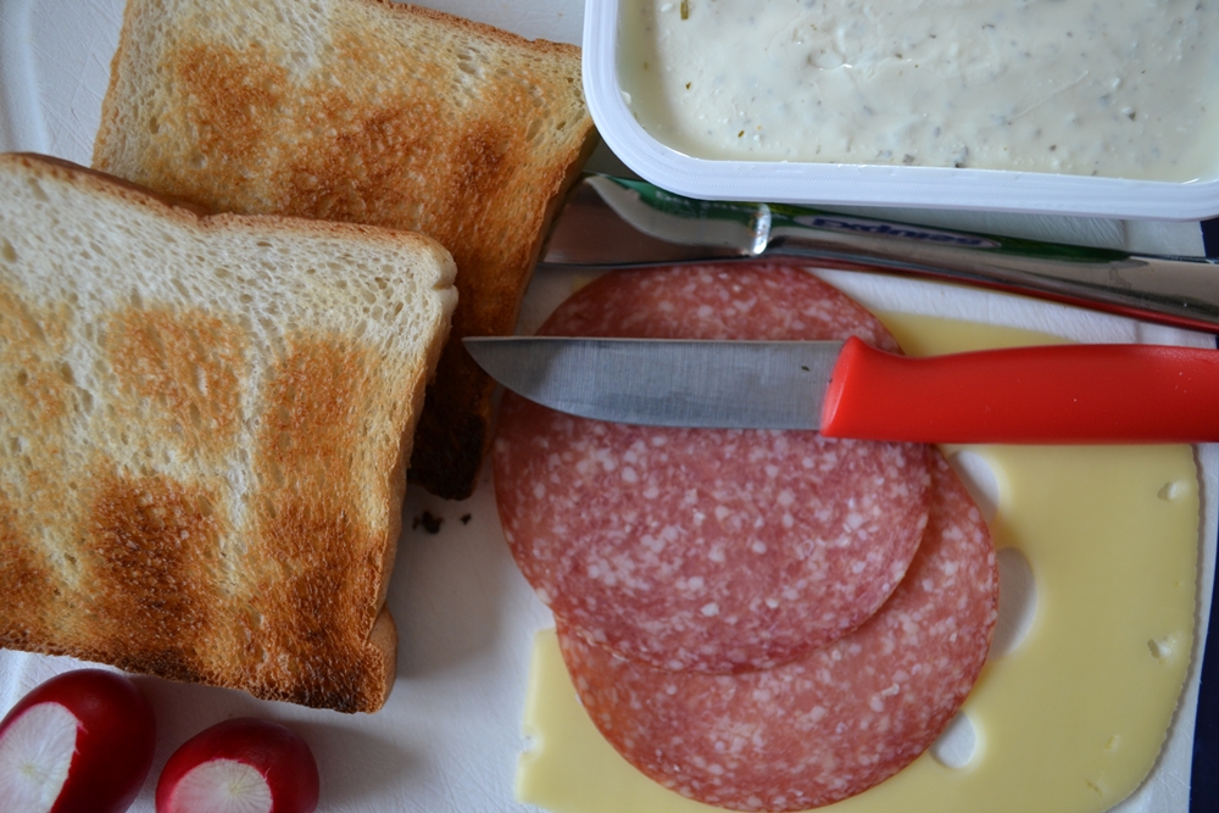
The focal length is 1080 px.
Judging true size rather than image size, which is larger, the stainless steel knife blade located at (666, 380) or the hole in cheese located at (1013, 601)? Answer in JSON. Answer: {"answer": "stainless steel knife blade"}
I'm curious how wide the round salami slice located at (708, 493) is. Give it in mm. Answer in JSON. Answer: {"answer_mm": 91}
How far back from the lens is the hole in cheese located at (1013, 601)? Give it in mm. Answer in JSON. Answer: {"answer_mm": 234}
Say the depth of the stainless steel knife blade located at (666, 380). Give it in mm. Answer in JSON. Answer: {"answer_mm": 220}
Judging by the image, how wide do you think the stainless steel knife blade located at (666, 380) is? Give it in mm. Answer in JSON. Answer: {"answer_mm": 17}
